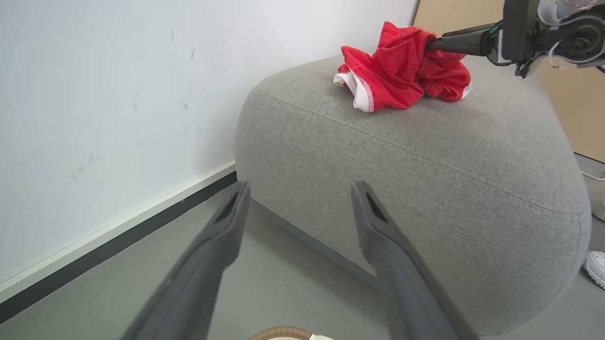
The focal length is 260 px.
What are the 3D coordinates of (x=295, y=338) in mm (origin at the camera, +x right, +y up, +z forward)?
(-8, -204, 294)

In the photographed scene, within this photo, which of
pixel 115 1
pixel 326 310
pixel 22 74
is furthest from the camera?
pixel 326 310

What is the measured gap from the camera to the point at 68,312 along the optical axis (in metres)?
0.383

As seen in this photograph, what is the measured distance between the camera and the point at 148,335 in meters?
0.055

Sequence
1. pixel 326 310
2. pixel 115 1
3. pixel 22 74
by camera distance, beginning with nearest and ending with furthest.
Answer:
pixel 22 74 < pixel 115 1 < pixel 326 310

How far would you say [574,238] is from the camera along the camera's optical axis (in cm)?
27.6

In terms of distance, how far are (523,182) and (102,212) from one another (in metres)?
0.642

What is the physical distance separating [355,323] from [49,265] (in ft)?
1.732

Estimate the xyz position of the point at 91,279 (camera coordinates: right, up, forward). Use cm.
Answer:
(-38.2, -19.8, 43.2)

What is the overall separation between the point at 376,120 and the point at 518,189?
0.192 m

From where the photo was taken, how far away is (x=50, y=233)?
381mm

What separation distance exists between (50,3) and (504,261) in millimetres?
631

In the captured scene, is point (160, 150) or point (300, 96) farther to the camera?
point (160, 150)

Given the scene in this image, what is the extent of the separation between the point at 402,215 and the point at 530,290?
6.84 inches

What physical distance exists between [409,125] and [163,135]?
0.434m

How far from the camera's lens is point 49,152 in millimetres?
344

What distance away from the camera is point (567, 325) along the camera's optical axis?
0.496 m

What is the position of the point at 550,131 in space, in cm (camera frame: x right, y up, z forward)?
(38.3, 6.0, 38.1)

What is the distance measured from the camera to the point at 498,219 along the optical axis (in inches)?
11.58

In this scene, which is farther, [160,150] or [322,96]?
[160,150]

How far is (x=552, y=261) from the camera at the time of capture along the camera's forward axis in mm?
280

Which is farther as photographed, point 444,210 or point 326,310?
point 326,310

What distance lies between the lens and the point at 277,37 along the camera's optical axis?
62.7 centimetres
